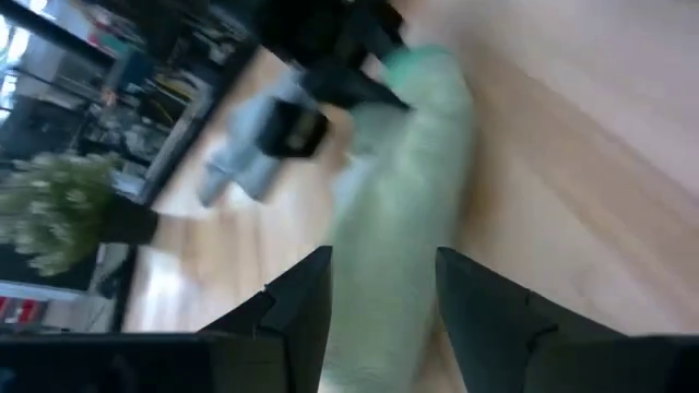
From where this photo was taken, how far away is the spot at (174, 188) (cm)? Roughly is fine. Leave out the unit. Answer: 66
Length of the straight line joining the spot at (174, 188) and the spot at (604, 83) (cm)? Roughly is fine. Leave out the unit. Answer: 68
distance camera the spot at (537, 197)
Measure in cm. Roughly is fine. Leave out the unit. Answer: 18
